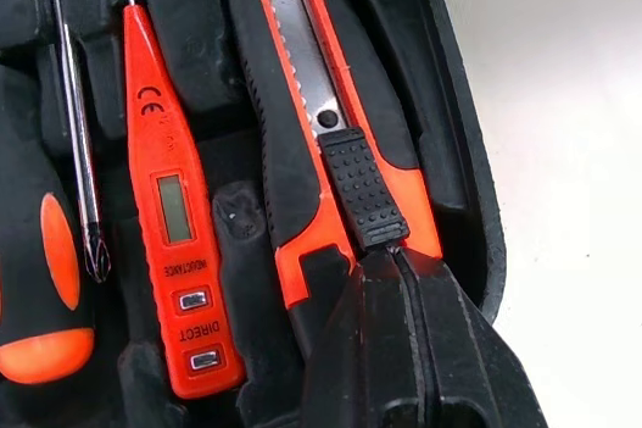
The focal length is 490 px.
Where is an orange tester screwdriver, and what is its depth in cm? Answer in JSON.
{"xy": [172, 215], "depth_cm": 11.5}
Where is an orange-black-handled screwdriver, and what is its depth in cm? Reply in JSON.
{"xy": [20, 253], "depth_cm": 11.2}
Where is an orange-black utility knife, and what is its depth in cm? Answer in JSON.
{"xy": [302, 93], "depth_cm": 11.6}
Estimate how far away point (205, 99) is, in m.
0.124
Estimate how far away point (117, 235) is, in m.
0.122
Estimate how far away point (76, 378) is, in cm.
11.5
